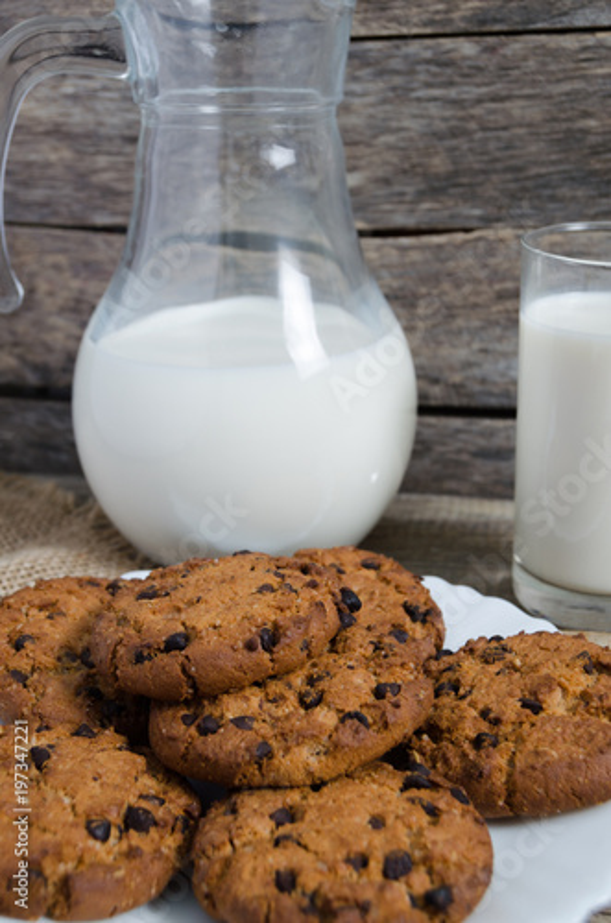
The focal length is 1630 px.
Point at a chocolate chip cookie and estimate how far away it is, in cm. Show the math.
Location: (312, 702)
Edges: (176, 768), (438, 639)
Span in the image = √((438 - 176)² + (768 - 639)²) = 292 px
True span ≈ 7.6 cm
Distance from the camera = focal length · true span / span in the image = 1630 · 7.6 / 292 = 42.4 cm
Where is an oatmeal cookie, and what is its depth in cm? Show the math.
Location: (216, 624)
Edges: (93, 654), (338, 597)
Span in the image = √((338 - 93)² + (654 - 597)²) = 252 px
True span ≈ 6.8 cm
Distance from the camera = focal length · true span / span in the image = 1630 · 6.8 / 252 = 44.0 cm
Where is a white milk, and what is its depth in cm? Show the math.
Location: (244, 427)
Edges: (78, 434), (414, 419)
Span in the image = √((414 - 78)² + (434 - 419)²) = 336 px
True span ≈ 11.3 cm
Distance from the camera = focal length · true span / span in the image = 1630 · 11.3 / 336 = 54.8 cm
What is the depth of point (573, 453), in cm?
52.9
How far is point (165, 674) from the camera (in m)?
0.422
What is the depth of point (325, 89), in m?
0.539
